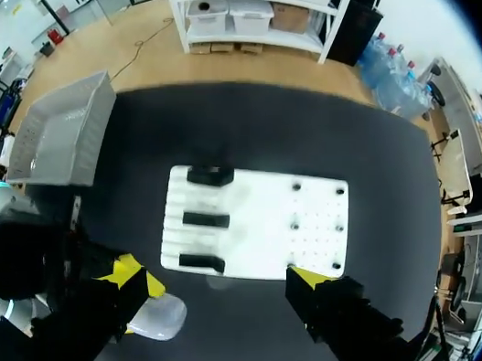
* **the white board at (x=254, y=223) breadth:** 16.4 cm.
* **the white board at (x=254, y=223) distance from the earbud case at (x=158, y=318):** 20.3 cm.
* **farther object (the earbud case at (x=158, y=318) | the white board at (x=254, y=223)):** The white board.
